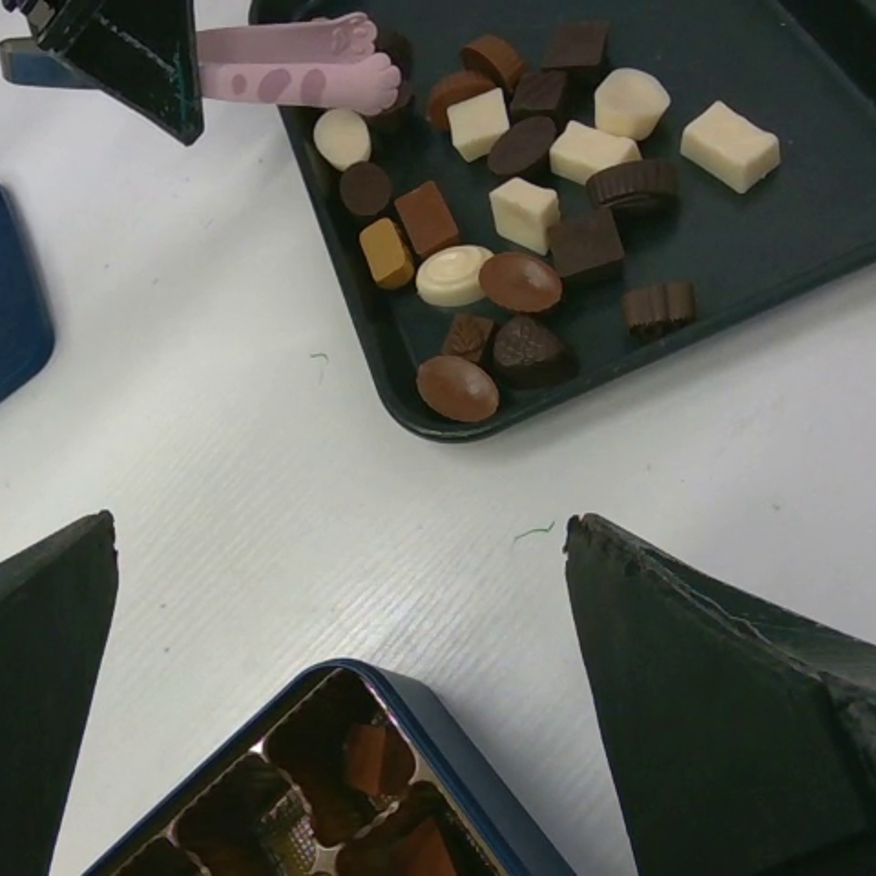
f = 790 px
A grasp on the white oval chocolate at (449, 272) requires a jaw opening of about one inch.
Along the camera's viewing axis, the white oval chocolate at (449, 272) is fourteen inches out.
